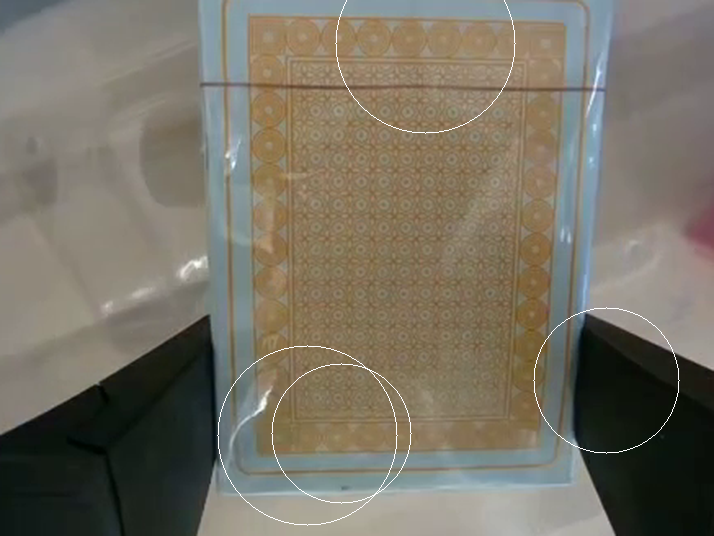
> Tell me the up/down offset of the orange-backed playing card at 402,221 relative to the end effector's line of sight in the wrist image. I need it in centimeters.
2.9 centimeters up
